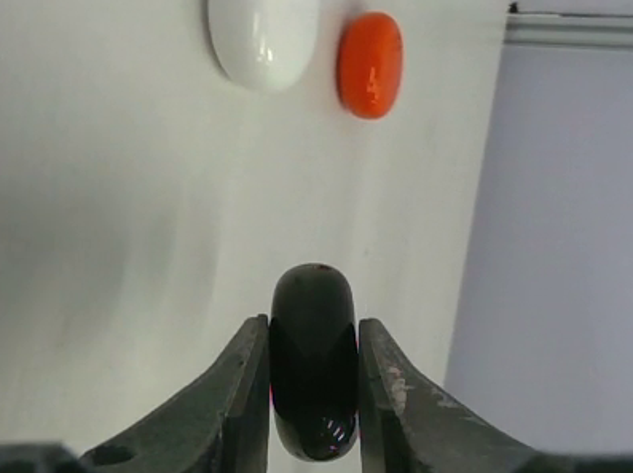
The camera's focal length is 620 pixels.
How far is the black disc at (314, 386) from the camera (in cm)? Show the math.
Physical span ≈ 4.6 cm
Opposite edges: (314, 265), (314, 461)
Span in the image = 461 − 265 = 196 px
Distance from the camera = focal length × physical span / span in the image = 620 × 4.6 / 196 = 14.6 cm
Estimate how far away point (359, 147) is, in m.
0.327
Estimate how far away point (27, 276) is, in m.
0.138
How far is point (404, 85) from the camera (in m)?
0.383
